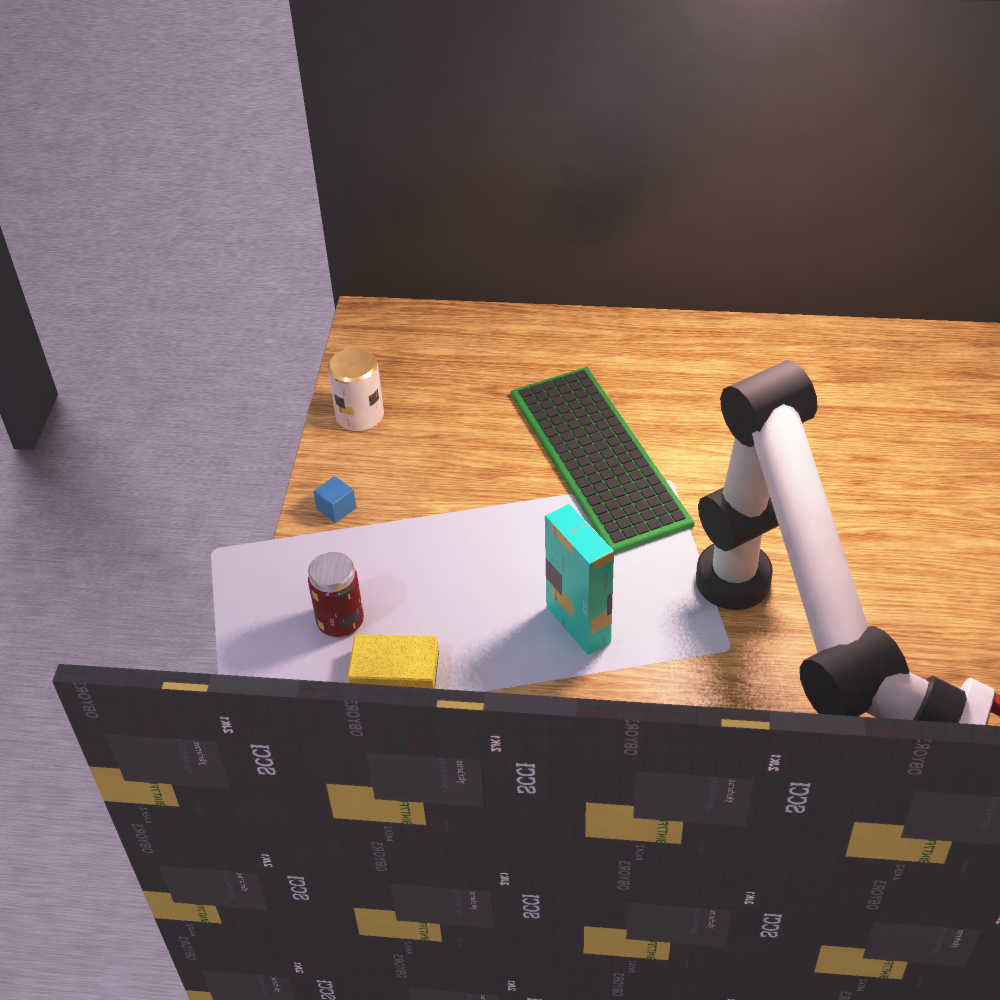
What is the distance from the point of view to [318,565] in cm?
196.0

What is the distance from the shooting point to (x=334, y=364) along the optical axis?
7.298ft

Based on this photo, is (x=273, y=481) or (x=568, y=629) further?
(x=273, y=481)

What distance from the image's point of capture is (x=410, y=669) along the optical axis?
1937 mm

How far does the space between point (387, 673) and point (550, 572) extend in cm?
25.0

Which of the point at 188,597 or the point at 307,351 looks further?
the point at 307,351

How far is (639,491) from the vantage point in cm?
216.0

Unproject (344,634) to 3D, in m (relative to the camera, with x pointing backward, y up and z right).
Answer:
(-2.009, -0.180, -0.208)

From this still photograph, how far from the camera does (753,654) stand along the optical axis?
197.6 cm

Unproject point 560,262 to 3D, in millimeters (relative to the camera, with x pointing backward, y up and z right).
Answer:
(-2404, 380, 97)

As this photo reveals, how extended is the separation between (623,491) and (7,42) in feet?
9.60

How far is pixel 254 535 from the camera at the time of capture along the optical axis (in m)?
2.96

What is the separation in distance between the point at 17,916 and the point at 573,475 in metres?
1.16

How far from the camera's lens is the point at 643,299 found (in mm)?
2442

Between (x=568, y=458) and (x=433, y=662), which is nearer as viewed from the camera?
(x=433, y=662)

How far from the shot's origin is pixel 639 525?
6.931 ft

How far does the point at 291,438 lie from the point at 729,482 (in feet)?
4.77
